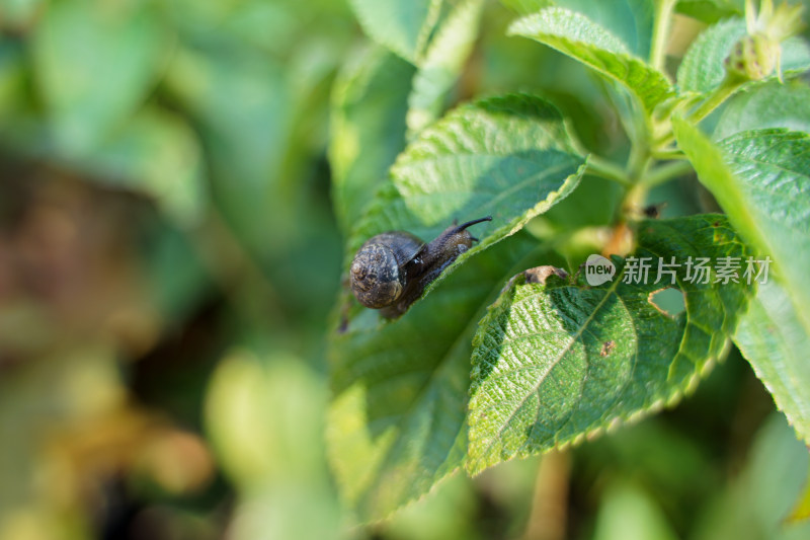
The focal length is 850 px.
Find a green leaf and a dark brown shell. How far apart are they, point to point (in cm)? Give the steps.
Green leaf: at (411, 387), depth ~ 13.9 cm
Dark brown shell: at (383, 267), depth ~ 12.8 cm
Difference across the image ~ 2.0 cm
Depth difference = 13.9 - 12.8 = 1.1 cm
Total distance = sqrt(difference across the image**2 + depth difference**2) = sqrt(2.0**2 + 1.1**2) = 2.3 cm
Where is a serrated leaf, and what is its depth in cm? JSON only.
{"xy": [598, 346], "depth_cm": 11.5}
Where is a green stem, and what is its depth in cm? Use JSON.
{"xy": [715, 99], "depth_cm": 11.9}
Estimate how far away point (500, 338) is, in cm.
11.5
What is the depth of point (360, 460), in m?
0.143
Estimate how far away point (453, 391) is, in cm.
13.4
